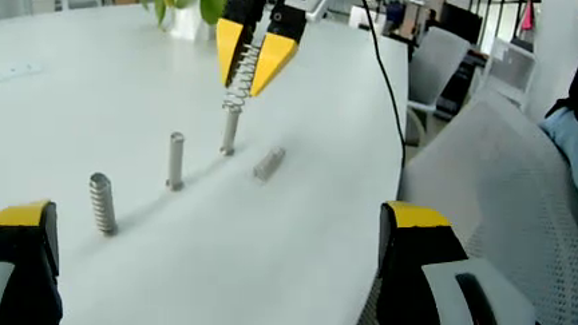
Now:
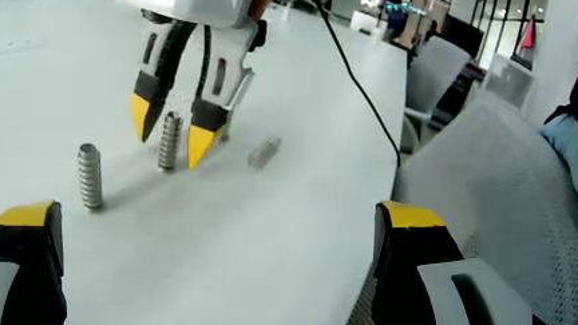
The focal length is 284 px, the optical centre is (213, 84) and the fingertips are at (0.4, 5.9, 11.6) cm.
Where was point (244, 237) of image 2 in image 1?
[252, 248]
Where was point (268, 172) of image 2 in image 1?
[274, 183]
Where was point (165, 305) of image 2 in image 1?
[178, 318]
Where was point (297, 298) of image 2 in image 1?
[307, 305]
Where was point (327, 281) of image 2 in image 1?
[335, 286]
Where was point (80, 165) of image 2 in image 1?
[92, 193]
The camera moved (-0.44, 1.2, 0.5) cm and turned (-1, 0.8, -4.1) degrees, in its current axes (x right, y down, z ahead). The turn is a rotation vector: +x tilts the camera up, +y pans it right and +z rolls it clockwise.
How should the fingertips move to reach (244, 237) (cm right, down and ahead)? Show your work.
Same point in image 1: (252, 248)
Lens distortion: too large to triangulate
Estimated depth ≈ 19.1 cm
Right of the camera ≈ 2.3 cm
Down from the camera ≈ 11.5 cm
Offset = (right, down, depth) - fingertips = (2.3, 11.5, 19.1) - (0.4, 5.9, 11.6) = (1.9, 5.6, 7.5) cm
Between the fingers? no
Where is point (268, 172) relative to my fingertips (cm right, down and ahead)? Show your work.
Same point in image 1: (274, 183)
Lens distortion: small
Without the rotation = (274, 183) rotated by (1, -0.8, 4.1) degrees = (263, 181)
Parallax in y = 181 - 172 = 9 px, too small to triangulate
Estimated depth ≈ 27.0 cm
Right of the camera ≈ 5.6 cm
Down from the camera ≈ 8.8 cm
Offset = (right, down, depth) - fingertips = (5.6, 8.8, 27.0) - (0.4, 5.9, 11.6) = (5.2, 2.9, 15.4) cm
Between the fingers? no
